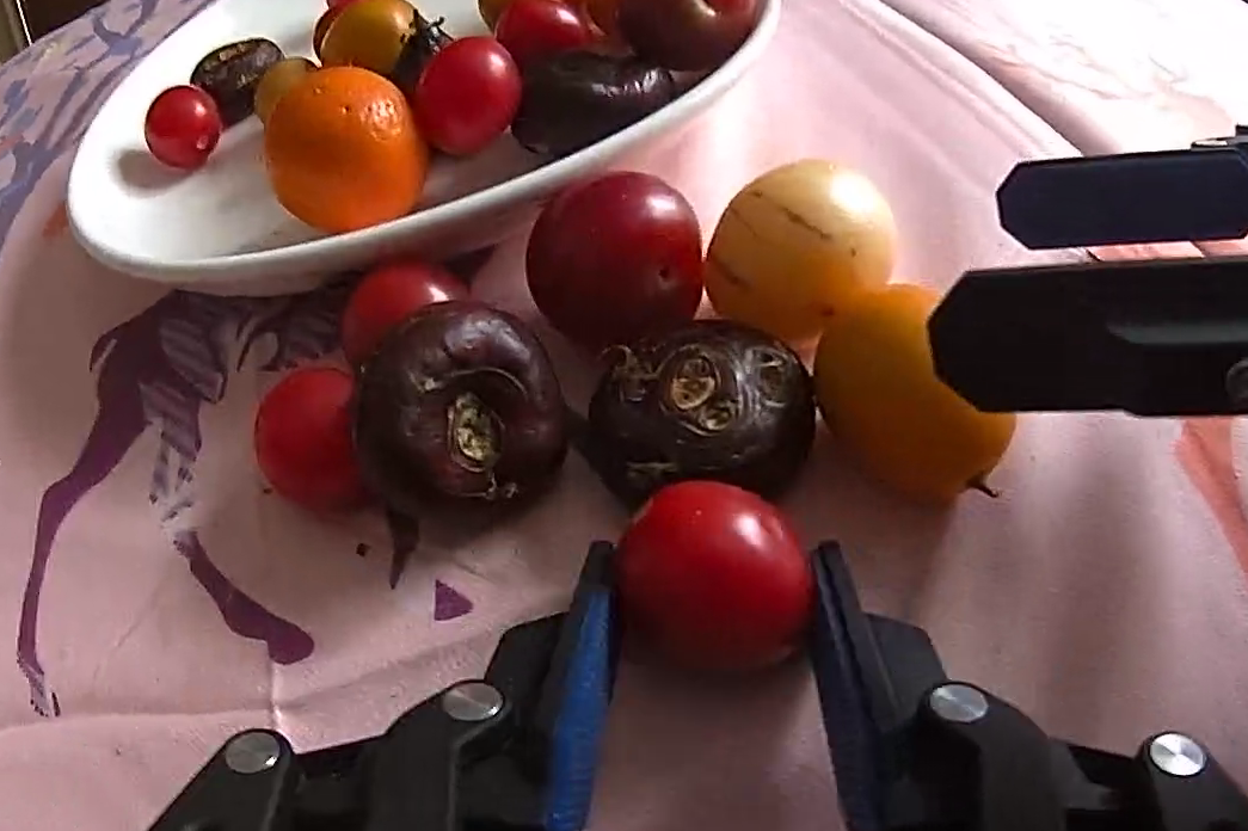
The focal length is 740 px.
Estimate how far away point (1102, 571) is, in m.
0.12
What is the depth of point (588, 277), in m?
0.14
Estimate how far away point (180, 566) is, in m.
0.13
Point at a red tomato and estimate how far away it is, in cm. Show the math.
Location: (713, 573)
Endpoints: (619, 576), (811, 576)
Size in the image = 811 - 619 = 192 px
Real size: about 2.9 cm
Depth = focal length * real size / size in the image = 740 * 2.9 / 192 = 11.2 cm
